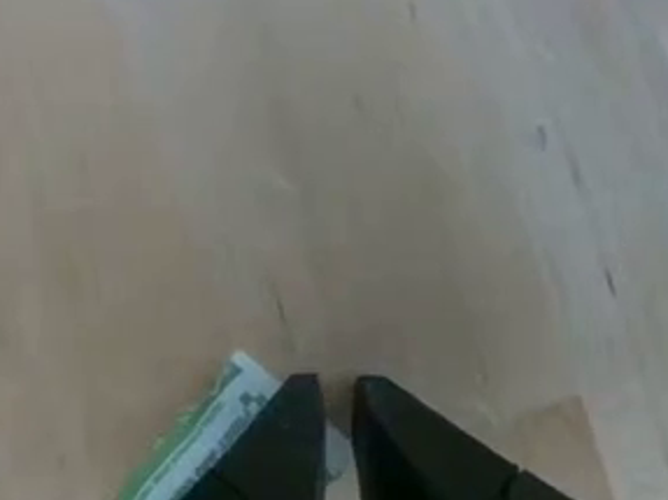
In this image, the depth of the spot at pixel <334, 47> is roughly 10 cm.
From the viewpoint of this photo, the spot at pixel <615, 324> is 10 cm away.
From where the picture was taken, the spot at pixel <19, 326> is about 10 cm away.
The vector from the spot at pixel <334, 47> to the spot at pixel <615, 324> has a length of 5 cm.
